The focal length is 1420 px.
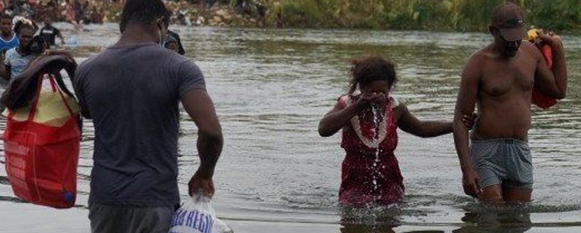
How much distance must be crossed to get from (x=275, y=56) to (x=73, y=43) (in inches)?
259

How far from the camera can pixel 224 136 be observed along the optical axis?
1514 cm

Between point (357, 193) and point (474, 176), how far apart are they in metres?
0.94

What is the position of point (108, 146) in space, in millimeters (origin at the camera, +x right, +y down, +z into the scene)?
(-808, 135, 6298)

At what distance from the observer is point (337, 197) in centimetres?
1065

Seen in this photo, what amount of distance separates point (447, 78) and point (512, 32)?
16.3 meters

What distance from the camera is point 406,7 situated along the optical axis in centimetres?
5024

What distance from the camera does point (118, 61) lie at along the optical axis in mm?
6222

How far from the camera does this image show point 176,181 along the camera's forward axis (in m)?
6.36

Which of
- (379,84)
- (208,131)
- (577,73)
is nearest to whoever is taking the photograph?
(208,131)

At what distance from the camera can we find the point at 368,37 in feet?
143

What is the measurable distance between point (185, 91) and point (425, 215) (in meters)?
4.10

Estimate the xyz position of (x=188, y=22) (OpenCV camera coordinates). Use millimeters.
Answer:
(-3739, -3421, 51831)

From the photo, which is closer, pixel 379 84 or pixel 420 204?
pixel 379 84

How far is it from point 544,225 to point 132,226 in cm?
398

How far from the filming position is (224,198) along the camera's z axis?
1090cm

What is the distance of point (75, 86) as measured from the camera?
6.44 metres

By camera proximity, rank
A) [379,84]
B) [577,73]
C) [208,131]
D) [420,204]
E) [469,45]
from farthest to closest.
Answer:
[469,45], [577,73], [420,204], [379,84], [208,131]

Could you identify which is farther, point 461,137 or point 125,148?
point 461,137

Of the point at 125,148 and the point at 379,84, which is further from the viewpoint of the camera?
the point at 379,84

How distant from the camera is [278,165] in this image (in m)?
13.0

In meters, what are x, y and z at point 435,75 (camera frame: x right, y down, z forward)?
(2.64, -0.75, 25.79)

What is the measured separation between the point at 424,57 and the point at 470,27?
54.8ft
